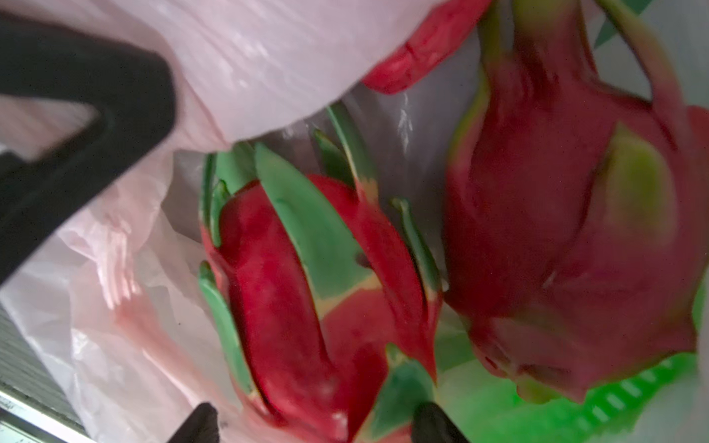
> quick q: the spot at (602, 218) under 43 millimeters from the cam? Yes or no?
no
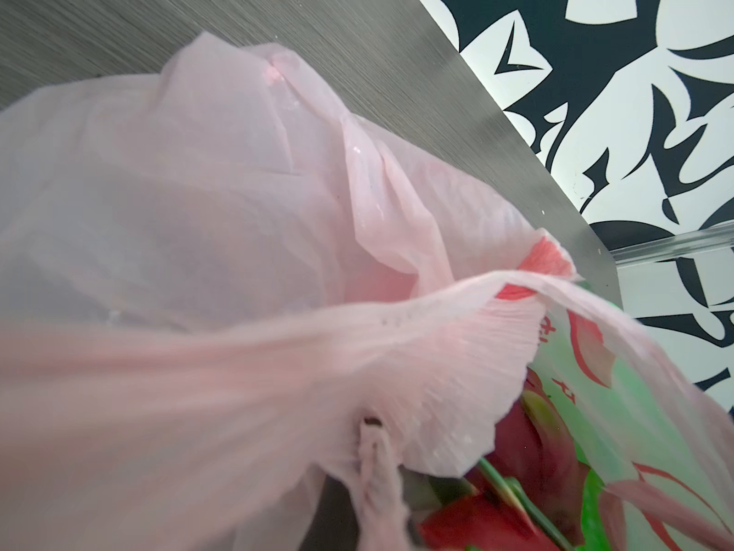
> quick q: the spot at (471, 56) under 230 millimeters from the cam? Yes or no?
no
